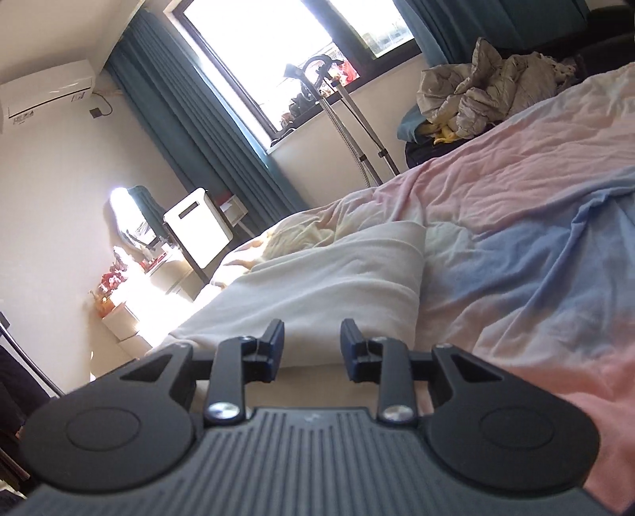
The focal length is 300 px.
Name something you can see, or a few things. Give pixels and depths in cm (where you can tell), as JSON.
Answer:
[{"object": "folded white cloth", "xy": [317, 285]}, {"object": "bed", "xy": [535, 246], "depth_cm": 23.0}]

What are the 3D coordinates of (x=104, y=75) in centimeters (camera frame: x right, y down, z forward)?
(-166.4, -145.4, 161.9)

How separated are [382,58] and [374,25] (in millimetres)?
249

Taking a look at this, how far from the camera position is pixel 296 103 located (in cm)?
185.0

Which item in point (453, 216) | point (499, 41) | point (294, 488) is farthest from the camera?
point (499, 41)

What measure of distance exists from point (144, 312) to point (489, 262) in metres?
1.32

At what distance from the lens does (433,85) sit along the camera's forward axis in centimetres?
109.7

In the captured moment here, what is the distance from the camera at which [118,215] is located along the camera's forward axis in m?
1.49

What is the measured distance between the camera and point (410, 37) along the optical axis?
133.1 cm

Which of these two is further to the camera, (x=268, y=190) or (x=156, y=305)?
(x=268, y=190)

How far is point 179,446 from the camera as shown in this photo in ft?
0.14

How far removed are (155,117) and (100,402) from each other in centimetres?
235.4

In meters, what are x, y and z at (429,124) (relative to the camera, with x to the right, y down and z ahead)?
(0.549, -0.607, 1.203)

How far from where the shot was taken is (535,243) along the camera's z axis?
23.4 centimetres

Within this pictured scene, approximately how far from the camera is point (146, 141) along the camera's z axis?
1.89m

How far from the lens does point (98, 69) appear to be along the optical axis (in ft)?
5.10

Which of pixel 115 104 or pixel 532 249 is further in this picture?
pixel 115 104

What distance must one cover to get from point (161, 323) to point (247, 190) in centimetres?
110.0
